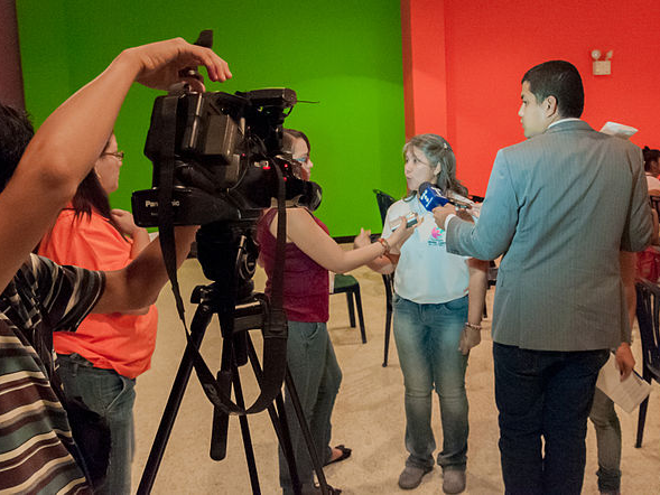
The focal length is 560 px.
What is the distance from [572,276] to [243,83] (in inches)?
250

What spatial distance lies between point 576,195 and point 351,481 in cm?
144

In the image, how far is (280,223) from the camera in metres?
0.91

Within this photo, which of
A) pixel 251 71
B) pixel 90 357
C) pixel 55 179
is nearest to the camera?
pixel 55 179

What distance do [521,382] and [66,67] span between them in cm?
678

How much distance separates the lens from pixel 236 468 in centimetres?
237

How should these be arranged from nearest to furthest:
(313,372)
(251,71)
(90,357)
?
(90,357) → (313,372) → (251,71)

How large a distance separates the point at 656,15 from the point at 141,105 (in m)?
6.97

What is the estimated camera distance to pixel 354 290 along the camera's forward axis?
378 centimetres

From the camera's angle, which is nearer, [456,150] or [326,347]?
[326,347]

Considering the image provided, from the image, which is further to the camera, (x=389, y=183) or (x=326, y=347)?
(x=389, y=183)

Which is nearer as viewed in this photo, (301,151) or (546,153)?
(546,153)

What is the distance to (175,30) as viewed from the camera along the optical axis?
6.98 m

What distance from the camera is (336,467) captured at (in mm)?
2355

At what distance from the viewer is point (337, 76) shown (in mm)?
7477

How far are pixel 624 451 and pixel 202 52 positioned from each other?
2.41m

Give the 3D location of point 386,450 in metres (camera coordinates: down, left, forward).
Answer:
(0.90, -0.25, 2.48)

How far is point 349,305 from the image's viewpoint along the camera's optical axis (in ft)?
13.9

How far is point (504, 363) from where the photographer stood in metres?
1.64

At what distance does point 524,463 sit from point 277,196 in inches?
48.3

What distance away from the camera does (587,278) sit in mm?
1510

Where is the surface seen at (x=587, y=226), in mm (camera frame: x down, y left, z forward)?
(-55, -684, 1494)

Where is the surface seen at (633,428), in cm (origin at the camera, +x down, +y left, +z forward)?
(83, -139, 258)
